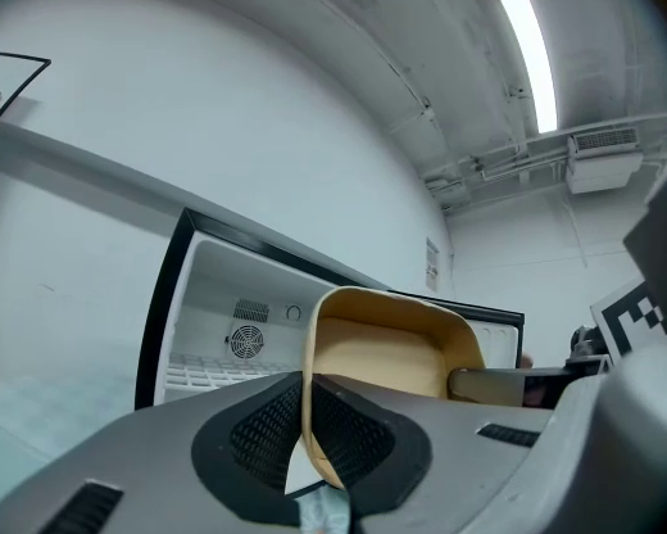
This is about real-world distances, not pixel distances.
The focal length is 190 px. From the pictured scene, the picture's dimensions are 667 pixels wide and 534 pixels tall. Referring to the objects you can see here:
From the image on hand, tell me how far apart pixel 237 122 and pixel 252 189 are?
0.365 metres

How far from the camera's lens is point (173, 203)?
64.3 centimetres

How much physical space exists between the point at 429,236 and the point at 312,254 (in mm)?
1669

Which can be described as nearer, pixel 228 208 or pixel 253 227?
pixel 228 208

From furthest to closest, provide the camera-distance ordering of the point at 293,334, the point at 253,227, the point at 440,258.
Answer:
the point at 440,258, the point at 253,227, the point at 293,334

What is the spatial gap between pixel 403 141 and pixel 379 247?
1.430 metres

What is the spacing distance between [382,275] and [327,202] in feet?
2.109

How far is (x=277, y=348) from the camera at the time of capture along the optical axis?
475 mm

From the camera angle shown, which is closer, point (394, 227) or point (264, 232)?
point (264, 232)

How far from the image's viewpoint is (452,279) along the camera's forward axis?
2551 millimetres

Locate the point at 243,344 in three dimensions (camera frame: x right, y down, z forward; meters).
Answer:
(-0.212, 0.186, 0.408)

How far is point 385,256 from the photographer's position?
141.8cm

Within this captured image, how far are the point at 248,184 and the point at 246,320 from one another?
615mm

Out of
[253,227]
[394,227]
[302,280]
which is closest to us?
[302,280]

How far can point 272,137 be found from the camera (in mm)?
859

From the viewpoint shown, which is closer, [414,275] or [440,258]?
[414,275]

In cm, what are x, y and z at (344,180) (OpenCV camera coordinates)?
(7.7, -55.8, 119.6)

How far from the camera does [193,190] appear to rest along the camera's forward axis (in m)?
0.594

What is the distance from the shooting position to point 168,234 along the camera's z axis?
651 millimetres

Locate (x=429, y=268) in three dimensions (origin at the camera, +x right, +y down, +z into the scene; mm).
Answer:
(1057, 17, 2060)

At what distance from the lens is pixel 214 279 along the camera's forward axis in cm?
37.9

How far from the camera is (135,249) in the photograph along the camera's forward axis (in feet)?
1.790

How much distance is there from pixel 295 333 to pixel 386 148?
1.900 m
